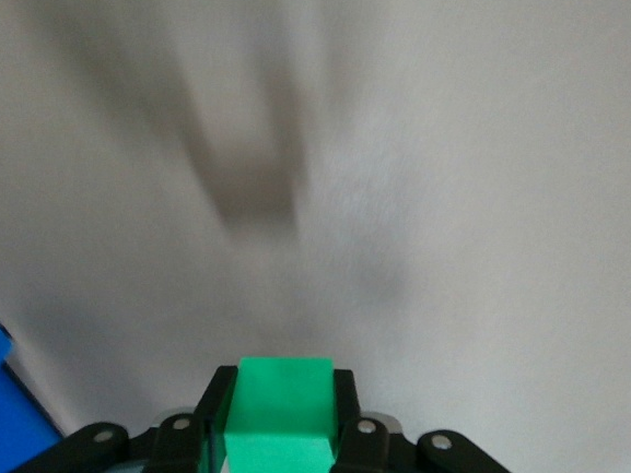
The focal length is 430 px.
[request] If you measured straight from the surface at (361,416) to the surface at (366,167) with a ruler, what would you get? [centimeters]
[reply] approximately 11.4 cm
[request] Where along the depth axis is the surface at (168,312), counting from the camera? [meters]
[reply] approximately 0.231 m
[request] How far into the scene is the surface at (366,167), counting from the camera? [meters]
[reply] approximately 0.198 m
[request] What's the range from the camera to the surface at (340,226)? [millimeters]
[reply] approximately 215 mm
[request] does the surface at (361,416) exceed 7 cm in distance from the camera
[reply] yes
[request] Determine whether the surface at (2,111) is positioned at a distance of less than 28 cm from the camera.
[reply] yes
